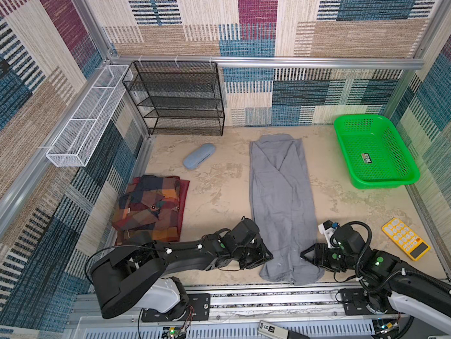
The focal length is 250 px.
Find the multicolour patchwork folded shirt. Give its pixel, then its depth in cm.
(130, 204), 91.9 cm
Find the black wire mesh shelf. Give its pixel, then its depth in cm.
(173, 98), 113.8 cm
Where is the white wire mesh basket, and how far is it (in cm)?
(75, 143), 72.0 cm
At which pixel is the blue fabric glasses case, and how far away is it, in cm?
(205, 151), 111.3 cm
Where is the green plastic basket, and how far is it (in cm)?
(374, 156), 111.5 cm
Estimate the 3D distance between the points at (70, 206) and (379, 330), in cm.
100.0
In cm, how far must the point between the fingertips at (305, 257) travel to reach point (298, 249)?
3.3
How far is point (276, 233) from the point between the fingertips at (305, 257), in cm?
12.4
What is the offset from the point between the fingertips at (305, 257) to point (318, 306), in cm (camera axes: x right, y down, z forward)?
2.9, 12.3, -6.6
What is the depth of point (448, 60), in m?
0.835
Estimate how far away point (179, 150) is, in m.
1.161
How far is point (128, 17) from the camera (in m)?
0.844
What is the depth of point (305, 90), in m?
1.121
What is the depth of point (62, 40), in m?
0.738
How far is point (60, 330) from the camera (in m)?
0.709
